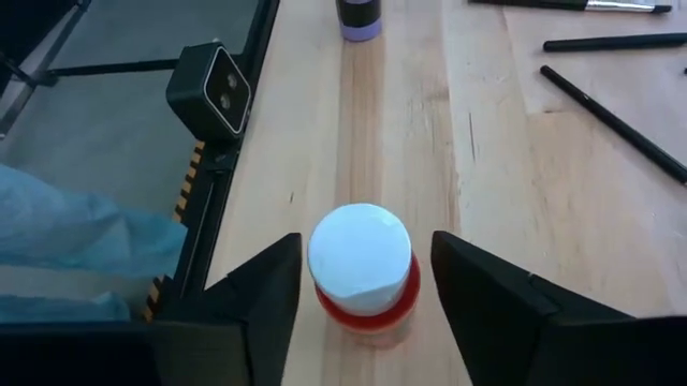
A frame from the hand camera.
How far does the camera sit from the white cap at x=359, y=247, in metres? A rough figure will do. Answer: About 0.09 metres.
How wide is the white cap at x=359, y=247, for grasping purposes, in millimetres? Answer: Roughly 26 millimetres.
